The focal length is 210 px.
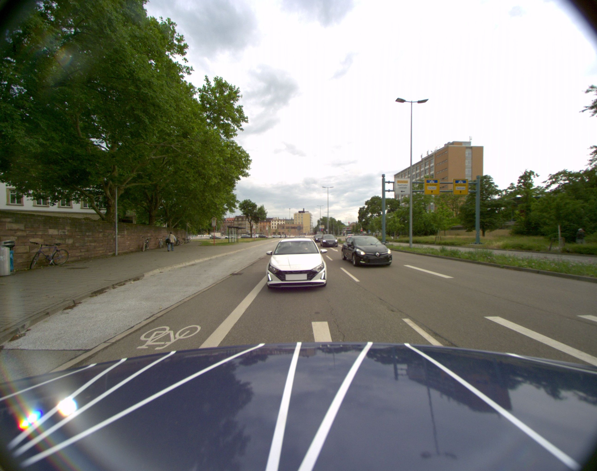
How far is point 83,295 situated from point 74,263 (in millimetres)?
7347

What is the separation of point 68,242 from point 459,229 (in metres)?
66.8

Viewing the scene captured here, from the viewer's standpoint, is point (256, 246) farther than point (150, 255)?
Yes

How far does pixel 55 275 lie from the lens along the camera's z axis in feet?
25.7

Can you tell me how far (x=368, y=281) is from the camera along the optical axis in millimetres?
7322

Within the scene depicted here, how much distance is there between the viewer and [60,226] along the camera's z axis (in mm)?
9872

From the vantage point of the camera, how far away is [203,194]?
21439 millimetres

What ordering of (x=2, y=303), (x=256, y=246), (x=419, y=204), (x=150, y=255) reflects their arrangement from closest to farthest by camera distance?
1. (x=2, y=303)
2. (x=150, y=255)
3. (x=256, y=246)
4. (x=419, y=204)

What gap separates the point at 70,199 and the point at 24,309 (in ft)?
88.7

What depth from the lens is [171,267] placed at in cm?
1016

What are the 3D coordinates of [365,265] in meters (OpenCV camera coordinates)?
(3.00, 1.23, 9.51)

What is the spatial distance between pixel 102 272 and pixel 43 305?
4.37m

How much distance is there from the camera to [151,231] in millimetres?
19097

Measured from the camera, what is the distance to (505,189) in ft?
114

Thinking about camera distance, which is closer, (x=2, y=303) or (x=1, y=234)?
(x=2, y=303)

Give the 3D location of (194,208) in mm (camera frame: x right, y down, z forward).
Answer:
(-15028, -4150, 30096)

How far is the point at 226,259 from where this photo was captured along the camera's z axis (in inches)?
585

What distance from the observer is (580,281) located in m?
5.99

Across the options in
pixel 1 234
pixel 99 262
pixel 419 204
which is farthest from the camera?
pixel 419 204

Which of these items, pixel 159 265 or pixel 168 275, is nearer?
pixel 168 275

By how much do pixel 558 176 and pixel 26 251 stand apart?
53174 millimetres

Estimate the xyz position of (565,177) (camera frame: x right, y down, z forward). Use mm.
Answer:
(34058, -7745, 26830)

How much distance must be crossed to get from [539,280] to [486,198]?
128ft
